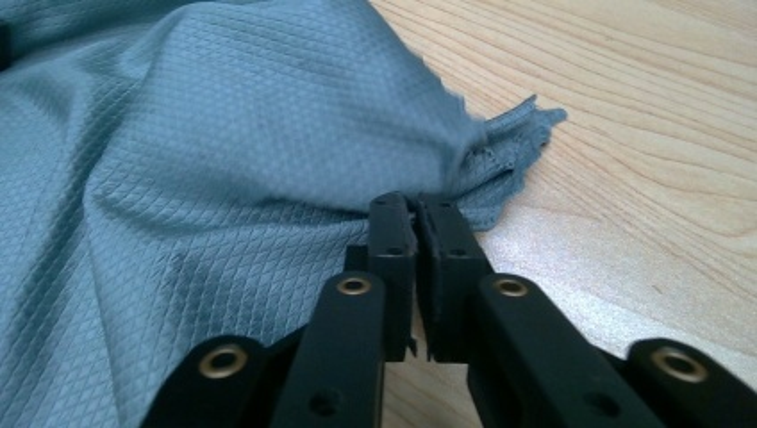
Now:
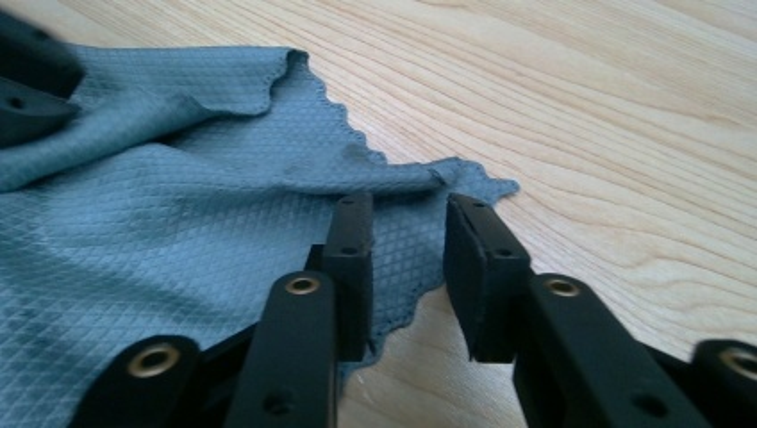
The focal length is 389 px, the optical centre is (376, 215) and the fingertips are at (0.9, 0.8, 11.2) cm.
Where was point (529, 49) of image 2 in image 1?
[620, 11]
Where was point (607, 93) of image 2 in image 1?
[710, 55]
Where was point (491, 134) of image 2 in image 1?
[579, 100]
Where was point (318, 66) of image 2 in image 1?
[401, 36]
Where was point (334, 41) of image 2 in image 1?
[415, 11]
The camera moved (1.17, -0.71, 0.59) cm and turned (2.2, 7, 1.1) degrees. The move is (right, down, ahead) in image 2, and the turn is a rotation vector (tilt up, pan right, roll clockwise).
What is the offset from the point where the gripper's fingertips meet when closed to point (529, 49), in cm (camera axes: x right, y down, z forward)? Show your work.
Same point in image 1: (620, 11)
Lens distortion: small, but the shift is too small to rely on once the turn is undone
Estimated depth ~ 15.5 cm
Right of the camera = (x - centre x) * depth / focal length = (529 - 376) * 15.5 / 389 = 6.1 cm
Down from the camera = (y - centre y) * depth / focal length = (49 - 215) * 15.5 / 389 = -6.6 cm
Offset = (right, down, depth) - fingertips = (6.1, -6.6, 15.5) - (0.9, 0.8, 11.2) = (5.2, -7.4, 4.3) cm
Between the fingers? no
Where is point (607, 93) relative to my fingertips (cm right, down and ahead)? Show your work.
Same point in image 1: (710, 55)
Lens distortion: small
Corrected for the turn = (710, 55) rotated by (-2.2, -7, -1.1) degrees = (628, 80)
Parallax in x = 628 - 607 = 21 px
Pixels from centre = 628 - 376 = 252 px
Depth = (focal length * move right - pixels from centre * move ahead) / parallax = (389 * 1.17 - 252 * 0.59) / 21 = (455.13 - 148.68) / 21 = 306.45 / 21 = 14.6 cm
Right of the camera = (x - centre x) * depth / focal length = (607 - 376) * 14.6 / 389 = 8.7 cm
Down from the camera = (y - centre y) * depth / focal length = (93 - 215) * 14.6 / 389 = -4.6 cm
Offset = (right, down, depth) - fingertips = (8.7, -4.6, 14.6) - (0.9, 0.8, 11.2) = (7.8, -5.4, 3.4) cm
Between the fingers? no
